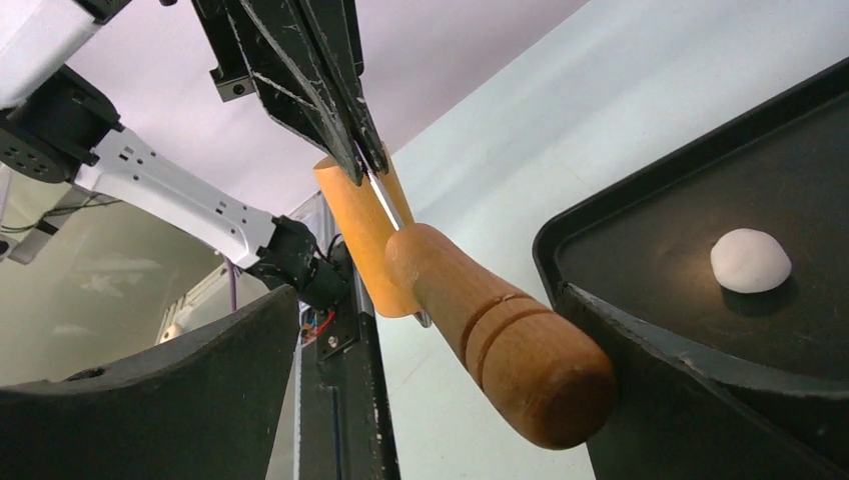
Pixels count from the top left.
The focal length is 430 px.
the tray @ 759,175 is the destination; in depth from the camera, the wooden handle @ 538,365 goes farther
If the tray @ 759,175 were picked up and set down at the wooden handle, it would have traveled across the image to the left.
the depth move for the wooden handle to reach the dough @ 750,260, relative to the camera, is farther
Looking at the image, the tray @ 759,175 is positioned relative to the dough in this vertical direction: up.
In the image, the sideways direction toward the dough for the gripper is right.
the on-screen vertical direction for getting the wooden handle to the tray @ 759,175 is up
